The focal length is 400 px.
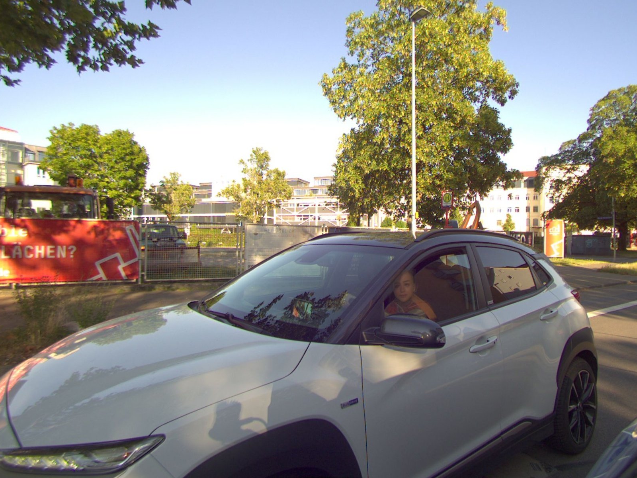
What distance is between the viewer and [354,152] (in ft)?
58.9

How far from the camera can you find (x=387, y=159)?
19073 mm

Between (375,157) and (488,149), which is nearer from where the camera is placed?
(488,149)

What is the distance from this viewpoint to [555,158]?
3908cm

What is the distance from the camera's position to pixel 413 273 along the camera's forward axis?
397 centimetres

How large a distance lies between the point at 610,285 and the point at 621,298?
4.12 meters

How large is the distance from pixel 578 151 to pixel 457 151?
100ft

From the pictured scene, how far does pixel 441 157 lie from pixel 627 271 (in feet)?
35.2

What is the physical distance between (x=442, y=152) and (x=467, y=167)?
55.7 inches

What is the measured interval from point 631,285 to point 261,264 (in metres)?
15.7

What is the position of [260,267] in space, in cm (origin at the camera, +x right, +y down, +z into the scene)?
(-41, 20, 280)

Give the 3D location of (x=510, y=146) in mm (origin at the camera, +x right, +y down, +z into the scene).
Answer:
(7547, -3488, 15515)

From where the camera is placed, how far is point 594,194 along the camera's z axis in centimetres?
3705

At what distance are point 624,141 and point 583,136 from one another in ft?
68.6

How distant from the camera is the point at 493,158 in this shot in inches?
667

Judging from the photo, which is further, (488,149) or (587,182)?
(587,182)

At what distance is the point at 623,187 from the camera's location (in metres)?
22.0

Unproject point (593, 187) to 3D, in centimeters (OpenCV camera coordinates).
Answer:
(2667, -485, 3838)

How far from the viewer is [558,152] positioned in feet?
130

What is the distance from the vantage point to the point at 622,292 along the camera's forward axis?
12.0 m

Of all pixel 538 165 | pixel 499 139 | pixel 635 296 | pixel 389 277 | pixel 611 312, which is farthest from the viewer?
pixel 538 165

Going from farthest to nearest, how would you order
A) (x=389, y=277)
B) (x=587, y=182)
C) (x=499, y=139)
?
(x=587, y=182), (x=499, y=139), (x=389, y=277)

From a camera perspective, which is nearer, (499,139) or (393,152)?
(499,139)
